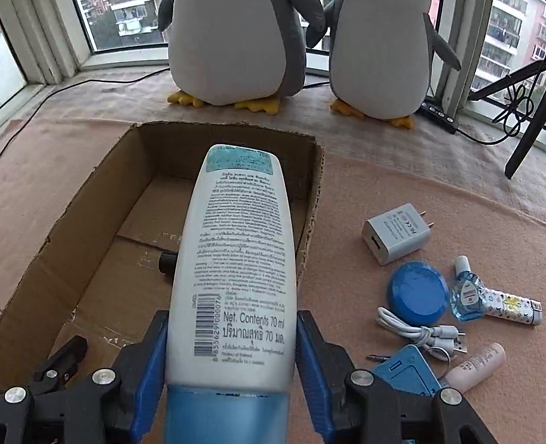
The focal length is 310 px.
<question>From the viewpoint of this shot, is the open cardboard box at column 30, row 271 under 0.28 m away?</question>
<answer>yes</answer>
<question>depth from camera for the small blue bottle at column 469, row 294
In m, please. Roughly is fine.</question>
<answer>The camera is separated from the small blue bottle at column 469, row 294 by 0.19 m.</answer>
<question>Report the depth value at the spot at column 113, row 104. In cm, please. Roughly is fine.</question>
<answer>The camera sees the spot at column 113, row 104 at a depth of 40 cm.</answer>
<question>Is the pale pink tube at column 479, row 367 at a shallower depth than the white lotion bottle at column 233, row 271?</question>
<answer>no</answer>
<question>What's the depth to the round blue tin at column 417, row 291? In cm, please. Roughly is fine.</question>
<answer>The round blue tin at column 417, row 291 has a depth from the camera of 20 cm.</answer>
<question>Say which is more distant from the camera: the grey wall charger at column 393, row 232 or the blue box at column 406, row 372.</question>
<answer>When the grey wall charger at column 393, row 232 and the blue box at column 406, row 372 are compared by camera distance, the farther is the grey wall charger.</answer>
